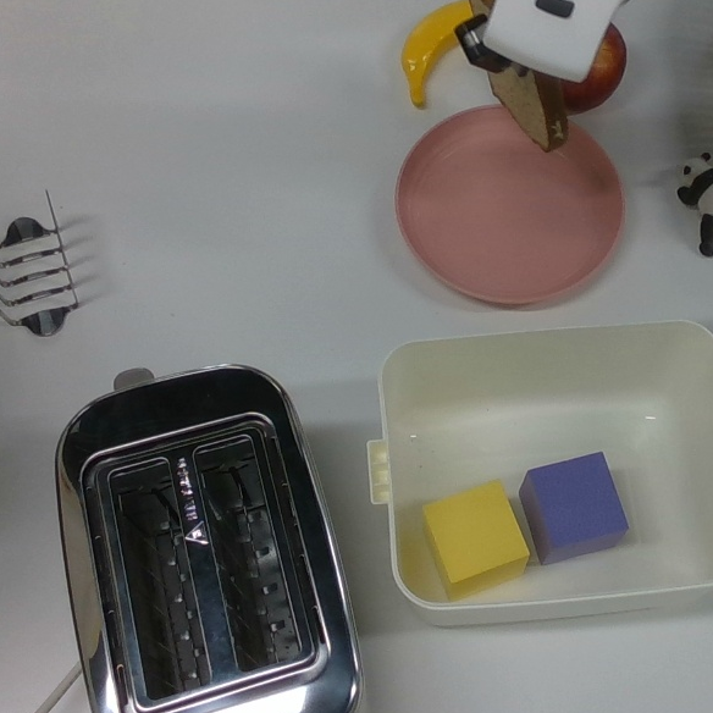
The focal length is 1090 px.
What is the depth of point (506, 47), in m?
0.616
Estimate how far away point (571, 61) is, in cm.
61.3
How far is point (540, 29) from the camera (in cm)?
61.0
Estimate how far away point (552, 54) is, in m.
0.612
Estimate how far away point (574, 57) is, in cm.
61.3
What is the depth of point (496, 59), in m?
0.751
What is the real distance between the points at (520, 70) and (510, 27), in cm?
19.6
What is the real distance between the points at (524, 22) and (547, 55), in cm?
2.2
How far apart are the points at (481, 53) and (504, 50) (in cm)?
11.3
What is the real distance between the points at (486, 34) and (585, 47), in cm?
5.6
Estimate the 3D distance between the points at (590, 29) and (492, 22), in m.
0.055
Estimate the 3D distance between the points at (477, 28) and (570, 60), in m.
0.133
